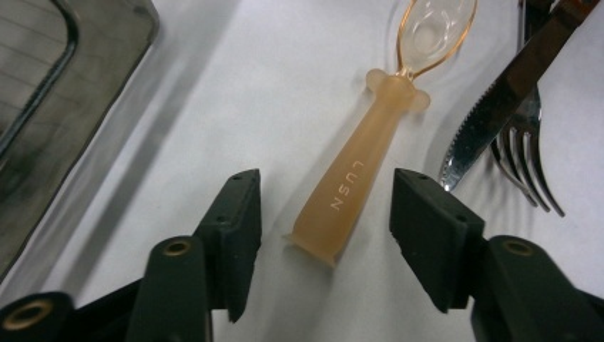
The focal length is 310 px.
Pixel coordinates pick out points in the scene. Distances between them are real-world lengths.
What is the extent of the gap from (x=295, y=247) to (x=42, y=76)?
0.12m

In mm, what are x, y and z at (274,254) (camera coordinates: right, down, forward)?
(-10, 31, 114)

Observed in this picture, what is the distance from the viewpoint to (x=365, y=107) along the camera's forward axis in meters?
0.13

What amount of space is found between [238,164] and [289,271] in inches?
1.76

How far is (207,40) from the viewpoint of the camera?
132 mm

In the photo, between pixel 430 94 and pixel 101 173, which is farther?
pixel 430 94

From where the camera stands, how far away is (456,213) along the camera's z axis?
71 mm

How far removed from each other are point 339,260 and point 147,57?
0.11 meters

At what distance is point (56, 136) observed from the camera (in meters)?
0.10

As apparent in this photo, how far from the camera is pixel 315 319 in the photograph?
0.361 feet

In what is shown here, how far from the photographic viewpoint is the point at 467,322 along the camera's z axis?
11.3cm

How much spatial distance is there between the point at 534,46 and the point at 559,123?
0.118 ft

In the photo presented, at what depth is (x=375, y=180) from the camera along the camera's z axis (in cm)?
12.3

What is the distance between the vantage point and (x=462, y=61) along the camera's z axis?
5.52 inches

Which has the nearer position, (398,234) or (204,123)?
(398,234)

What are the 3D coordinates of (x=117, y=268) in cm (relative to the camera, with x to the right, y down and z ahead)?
(-6.5, 3.4, 10.8)

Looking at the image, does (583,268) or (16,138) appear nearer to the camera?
(16,138)

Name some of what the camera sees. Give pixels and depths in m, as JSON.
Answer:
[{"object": "metal fork", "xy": [529, 163], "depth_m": 0.130}, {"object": "serrated steel knife", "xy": [500, 107], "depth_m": 0.127}, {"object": "translucent orange plastic spoon", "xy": [371, 151], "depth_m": 0.116}]
